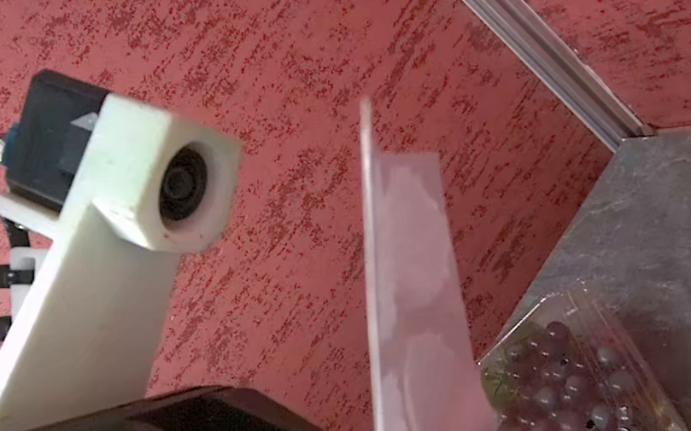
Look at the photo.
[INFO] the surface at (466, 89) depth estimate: 0.691 meters.
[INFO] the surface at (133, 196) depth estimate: 0.138 meters.
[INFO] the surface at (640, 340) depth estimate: 0.486 meters.
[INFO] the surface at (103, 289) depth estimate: 0.147 meters.
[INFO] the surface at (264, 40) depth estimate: 0.642 meters.
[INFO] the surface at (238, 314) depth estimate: 0.650 meters.
